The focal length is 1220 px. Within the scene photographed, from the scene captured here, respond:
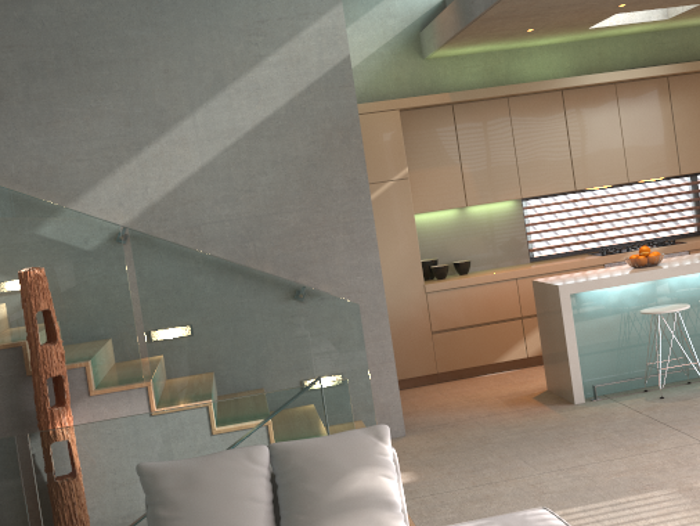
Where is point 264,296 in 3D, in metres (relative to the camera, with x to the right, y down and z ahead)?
(-0.50, 0.20, 7.42)

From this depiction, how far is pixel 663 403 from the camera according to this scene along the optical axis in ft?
27.9

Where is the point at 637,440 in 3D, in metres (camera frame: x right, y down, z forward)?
(1.79, 1.11, 7.52)

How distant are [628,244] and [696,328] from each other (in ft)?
8.86

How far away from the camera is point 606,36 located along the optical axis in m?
11.5

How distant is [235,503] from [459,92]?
6879 millimetres

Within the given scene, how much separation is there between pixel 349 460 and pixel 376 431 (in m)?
0.16

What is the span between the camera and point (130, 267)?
8.64 meters

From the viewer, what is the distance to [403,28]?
11.4 m

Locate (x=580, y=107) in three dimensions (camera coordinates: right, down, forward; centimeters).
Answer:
(215, -145, 1124)

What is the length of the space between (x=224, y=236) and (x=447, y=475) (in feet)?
7.97

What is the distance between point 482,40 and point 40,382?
521 cm

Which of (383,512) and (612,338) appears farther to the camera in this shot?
(612,338)

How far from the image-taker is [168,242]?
7.35 meters

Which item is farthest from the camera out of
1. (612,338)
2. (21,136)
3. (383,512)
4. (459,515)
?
(612,338)

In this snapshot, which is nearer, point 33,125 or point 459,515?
point 459,515

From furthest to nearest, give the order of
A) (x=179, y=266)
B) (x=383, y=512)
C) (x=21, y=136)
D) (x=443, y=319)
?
1. (x=443, y=319)
2. (x=21, y=136)
3. (x=179, y=266)
4. (x=383, y=512)

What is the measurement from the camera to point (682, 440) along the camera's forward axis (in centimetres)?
732

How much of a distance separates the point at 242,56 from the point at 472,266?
12.4 feet

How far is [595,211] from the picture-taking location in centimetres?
1184

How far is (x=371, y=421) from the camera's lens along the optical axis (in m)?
7.51

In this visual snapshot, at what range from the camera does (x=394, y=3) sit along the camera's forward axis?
37.5 ft

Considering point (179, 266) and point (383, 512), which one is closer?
point (383, 512)
